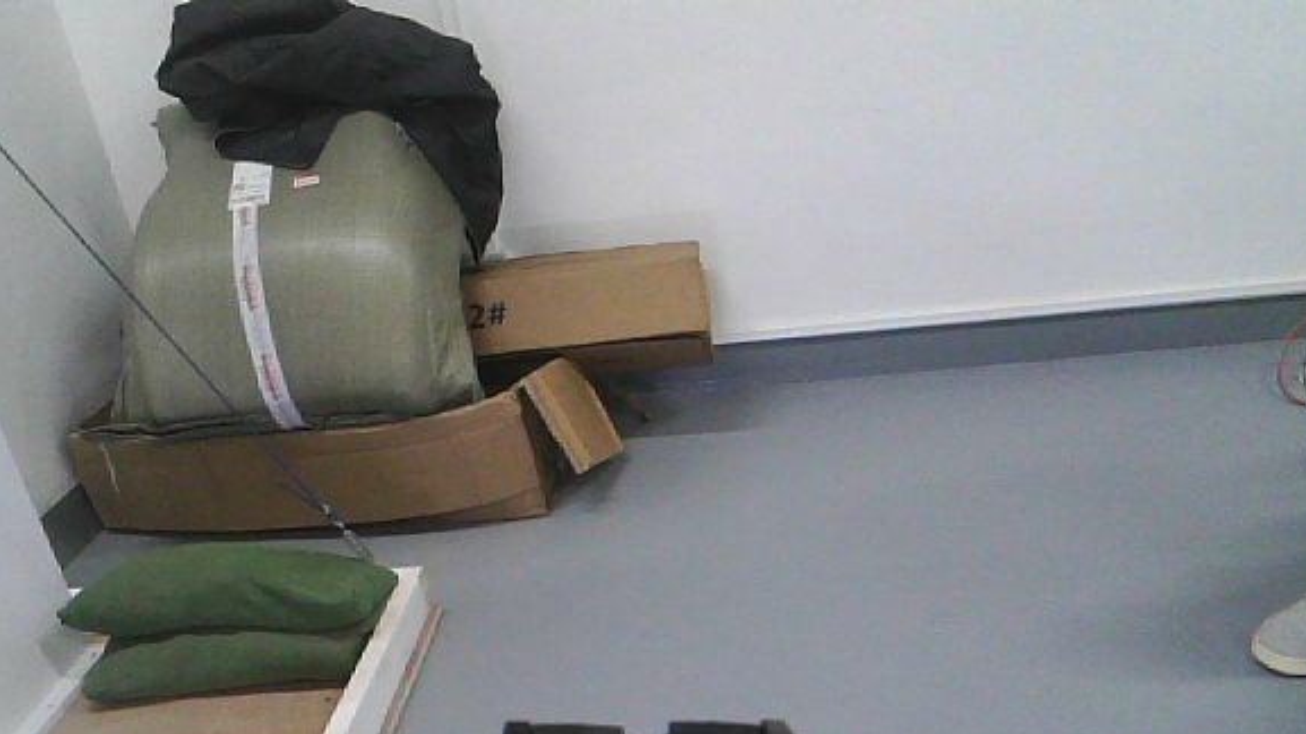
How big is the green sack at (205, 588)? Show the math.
Physical size ~ 46.6 cm
Endpoints: (77, 593), (393, 582)
Size in the image = sqrt((393 - 77)**2 + (593 - 582)**2) = 316 px
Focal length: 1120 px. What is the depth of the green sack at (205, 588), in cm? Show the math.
Distance from the camera = focal length * physical size / size in the image = 1120 * 46.6 / 316 = 165.2 cm
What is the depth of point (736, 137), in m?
2.283
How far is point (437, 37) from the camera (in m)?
2.090
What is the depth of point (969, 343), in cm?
245.7
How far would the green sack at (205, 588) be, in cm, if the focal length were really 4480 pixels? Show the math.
Distance from the camera = focal length * physical size / size in the image = 4480 * 46.6 / 316 = 660.7 cm
